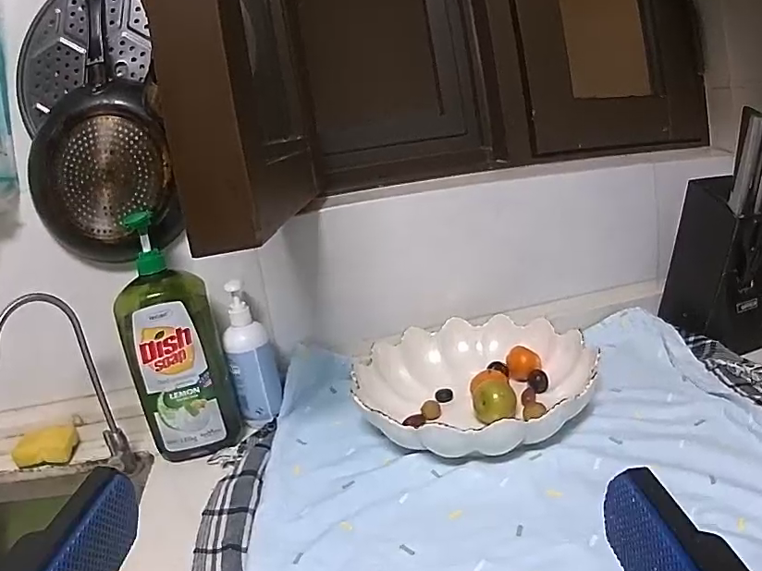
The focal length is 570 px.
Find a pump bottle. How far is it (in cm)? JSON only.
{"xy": [251, 352], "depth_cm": 67.3}
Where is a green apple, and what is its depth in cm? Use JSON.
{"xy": [494, 400], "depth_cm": 60.0}
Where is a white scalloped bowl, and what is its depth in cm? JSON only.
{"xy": [563, 347], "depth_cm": 67.1}
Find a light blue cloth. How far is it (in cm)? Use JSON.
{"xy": [452, 569], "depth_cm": 42.6}
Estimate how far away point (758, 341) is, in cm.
66.2
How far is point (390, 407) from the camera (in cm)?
67.0
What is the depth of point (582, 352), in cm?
64.1
